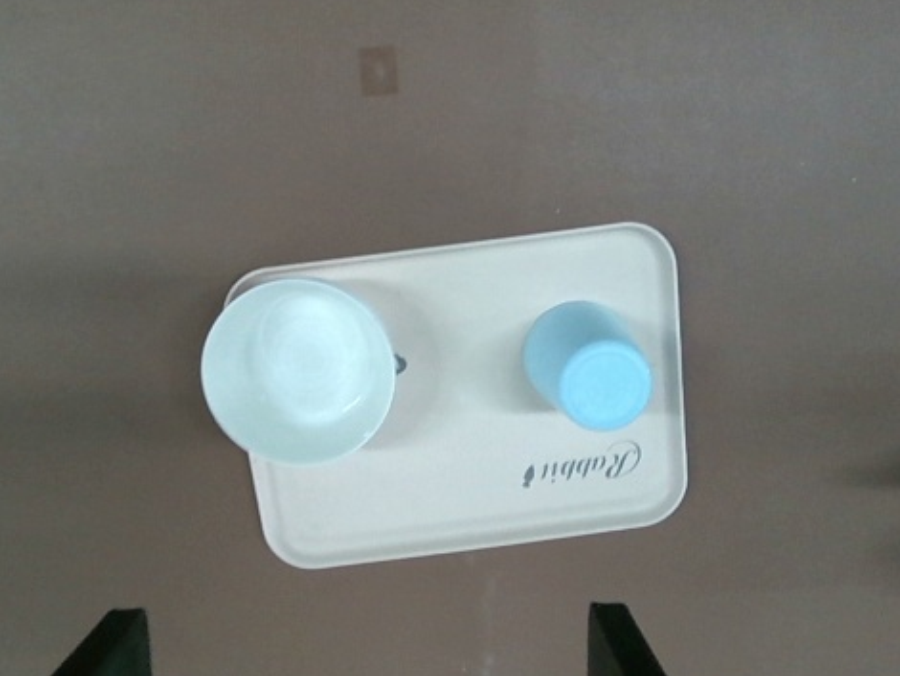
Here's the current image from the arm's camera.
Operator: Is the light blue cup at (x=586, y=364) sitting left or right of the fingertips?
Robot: To line up with the light blue cup at (x=586, y=364), the gripper must shift right.
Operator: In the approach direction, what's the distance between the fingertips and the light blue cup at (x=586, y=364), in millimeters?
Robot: Measured along the approach axis, the fingertips are short of the light blue cup at (x=586, y=364) by 265 mm.
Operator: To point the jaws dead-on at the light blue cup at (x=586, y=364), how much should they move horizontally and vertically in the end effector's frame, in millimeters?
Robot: The alignment correction needed for the light blue cup at (x=586, y=364) in the end effector's frame is 106 mm right and 25 mm up.
